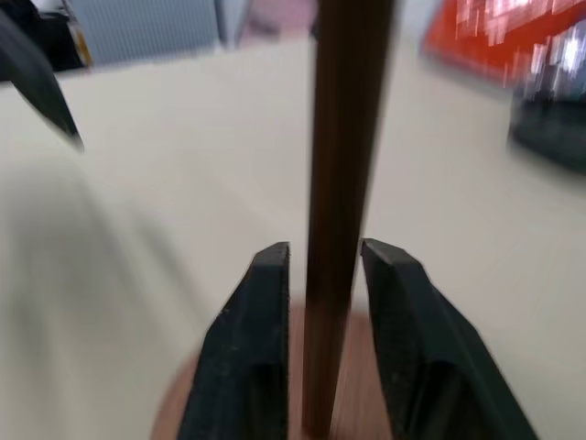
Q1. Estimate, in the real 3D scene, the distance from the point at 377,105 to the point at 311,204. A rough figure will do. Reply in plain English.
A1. Around 2 centimeters.

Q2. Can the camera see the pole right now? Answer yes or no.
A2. yes

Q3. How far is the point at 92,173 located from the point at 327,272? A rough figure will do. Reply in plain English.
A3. roughly 31 centimeters

